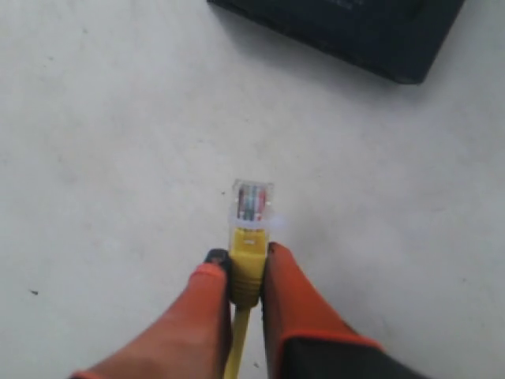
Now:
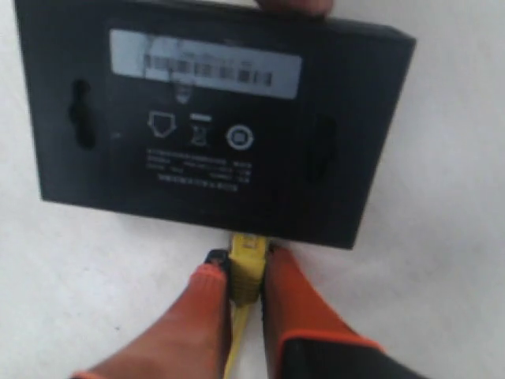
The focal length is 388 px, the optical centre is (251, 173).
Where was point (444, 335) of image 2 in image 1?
[489, 181]
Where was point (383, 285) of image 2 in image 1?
[440, 139]
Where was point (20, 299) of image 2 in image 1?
[140, 165]
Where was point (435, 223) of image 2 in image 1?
[482, 83]
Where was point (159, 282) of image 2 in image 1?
[255, 145]
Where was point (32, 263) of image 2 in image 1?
[152, 132]
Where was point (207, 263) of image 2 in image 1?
on the gripper
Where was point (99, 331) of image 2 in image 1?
[204, 190]
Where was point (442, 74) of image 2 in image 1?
out of view
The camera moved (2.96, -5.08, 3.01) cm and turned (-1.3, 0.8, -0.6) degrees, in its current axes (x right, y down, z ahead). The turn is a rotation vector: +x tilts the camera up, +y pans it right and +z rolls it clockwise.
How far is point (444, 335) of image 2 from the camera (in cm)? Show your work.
Match in image 1: (489, 181)
Lens distortion: small
With the camera's turn undone = (489, 181) rotated by (1.3, -0.8, 0.6) degrees = (481, 175)
Shift in y = 175 − 335 = -160 px
Pixels from centre = 175 − 173 = 2 px
Depth = (focal length × move down − pixels from centre × move ahead) ÷ shift = (388 × (-5.08) − 2 × 3.01) ÷ (-160) = (-1971.04 − 6.02) ÷ (-160) = -1977.06 ÷ (-160) = 12.4 cm
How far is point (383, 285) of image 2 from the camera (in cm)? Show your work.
Match in image 1: (440, 139)
Lens distortion: small
With the camera's turn undone = (440, 139) rotated by (1.3, -0.8, 0.6) degrees = (434, 132)
Shift in y = 132 − 285 = -153 px
Pixels from centre = 132 − 173 = -41 px
Depth = (focal length × move down − pixels from centre × move ahead) ÷ shift = (388 × (-5.08) − (-41) × 3.01) ÷ (-153) = (-1971.04 − (-123.41)) ÷ (-153) = -1847.63 ÷ (-153) = 12.1 cm
